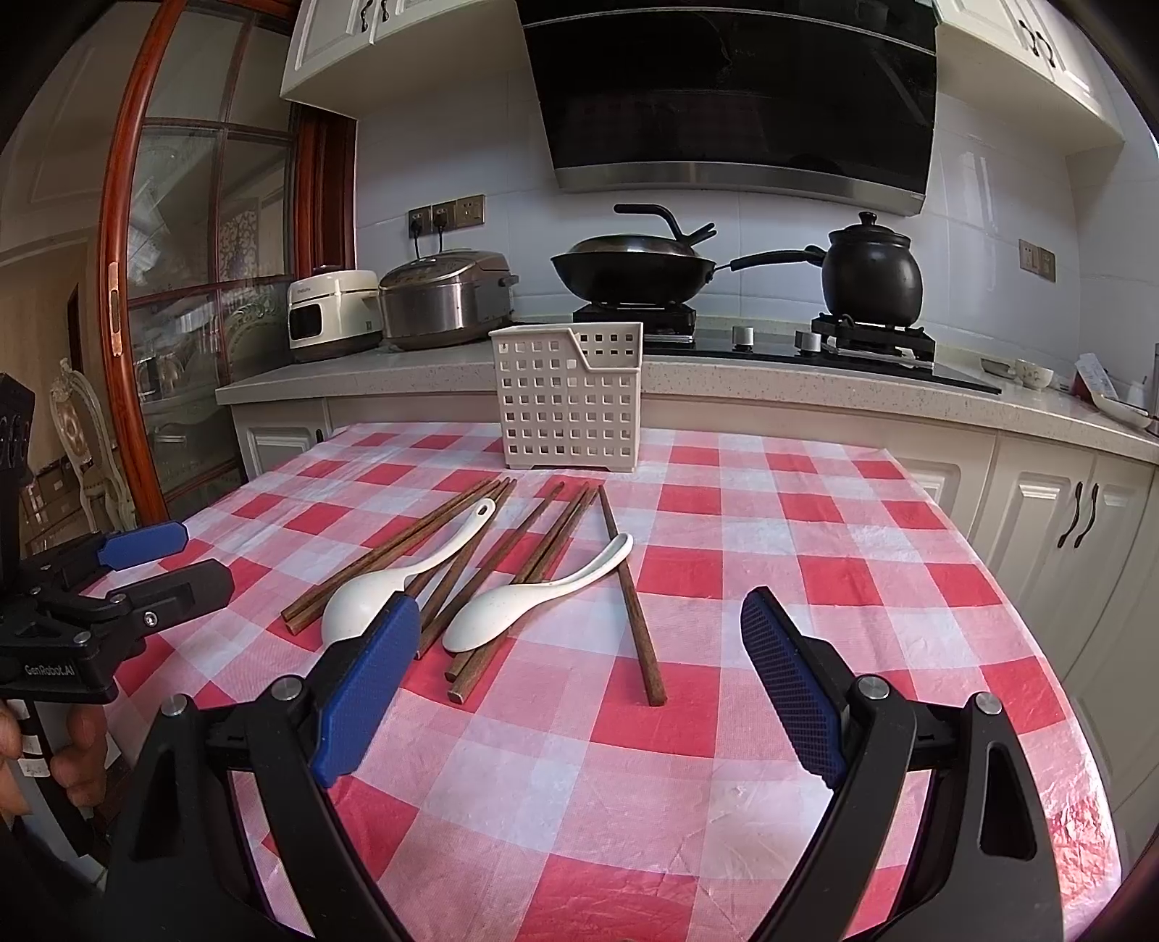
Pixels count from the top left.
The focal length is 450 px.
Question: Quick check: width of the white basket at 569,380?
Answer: 6 inches

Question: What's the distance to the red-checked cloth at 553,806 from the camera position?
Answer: 6 inches

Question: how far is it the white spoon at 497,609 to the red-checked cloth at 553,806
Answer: 4 inches

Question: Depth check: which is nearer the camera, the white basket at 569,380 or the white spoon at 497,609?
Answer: the white spoon

